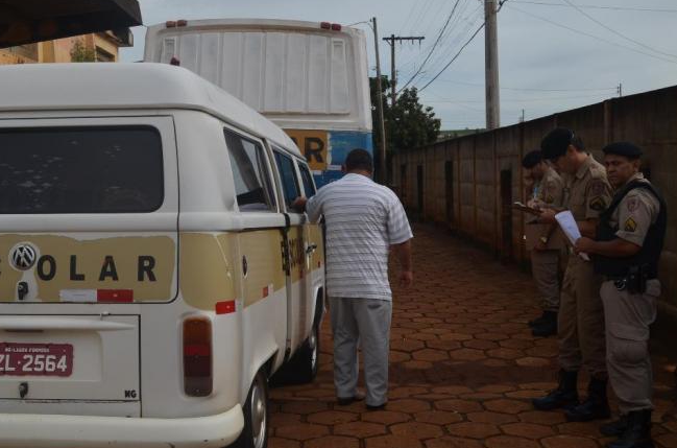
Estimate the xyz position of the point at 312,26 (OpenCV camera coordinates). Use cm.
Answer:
(-27, -207, 754)

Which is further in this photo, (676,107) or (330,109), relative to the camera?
(330,109)

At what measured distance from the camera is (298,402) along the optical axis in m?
4.94

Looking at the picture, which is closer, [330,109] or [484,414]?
[484,414]

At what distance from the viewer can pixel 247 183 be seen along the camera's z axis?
3.44 meters

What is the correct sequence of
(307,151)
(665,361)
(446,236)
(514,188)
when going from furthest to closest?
(446,236) > (514,188) > (307,151) > (665,361)

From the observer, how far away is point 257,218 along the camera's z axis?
3.31 meters

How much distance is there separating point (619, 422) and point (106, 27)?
18.4ft

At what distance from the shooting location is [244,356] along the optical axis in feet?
9.91

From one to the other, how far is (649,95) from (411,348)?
3184 mm

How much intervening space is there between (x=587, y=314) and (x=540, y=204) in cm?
222

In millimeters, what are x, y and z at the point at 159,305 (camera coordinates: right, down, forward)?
(-701, 318, 2796)

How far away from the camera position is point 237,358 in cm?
292

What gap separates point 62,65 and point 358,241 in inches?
89.6

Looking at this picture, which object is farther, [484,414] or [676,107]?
[676,107]

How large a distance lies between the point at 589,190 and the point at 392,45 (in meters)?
42.5

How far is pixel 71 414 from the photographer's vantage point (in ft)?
9.21

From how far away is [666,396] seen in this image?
496cm

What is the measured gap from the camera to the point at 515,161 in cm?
1153

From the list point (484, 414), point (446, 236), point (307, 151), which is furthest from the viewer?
point (446, 236)

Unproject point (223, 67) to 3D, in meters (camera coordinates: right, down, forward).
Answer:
(-1.21, -1.65, 7.56)

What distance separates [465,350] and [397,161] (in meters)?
22.0

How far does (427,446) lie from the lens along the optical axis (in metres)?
4.09
